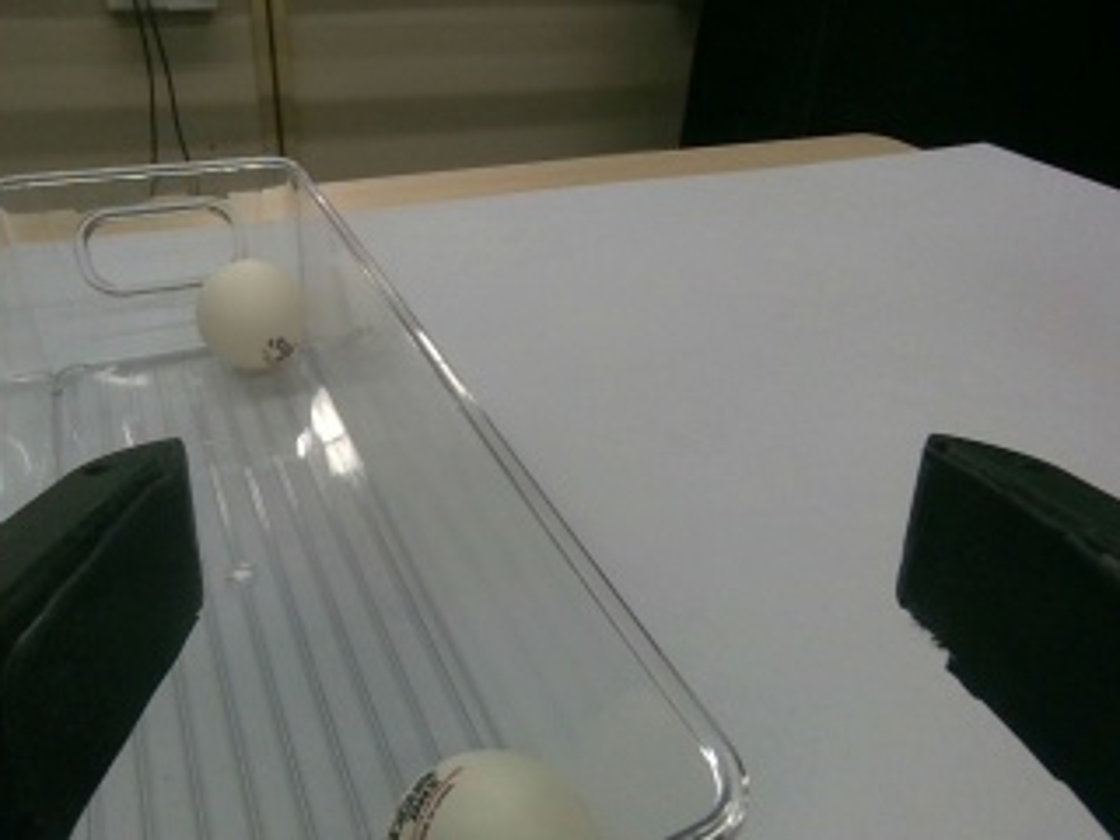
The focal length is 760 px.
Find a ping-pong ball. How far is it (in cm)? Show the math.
Pixel: (246, 306)
Endpoints: (250, 260), (250, 369)
Span in the image = 369 - 260 = 109 px
Real span ≈ 4.1 cm
Distance from the camera = focal length · real span / span in the image = 760 · 4.1 / 109 = 28.6 cm
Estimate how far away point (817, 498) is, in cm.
25.6
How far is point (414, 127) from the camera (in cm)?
153.6
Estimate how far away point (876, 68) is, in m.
1.115
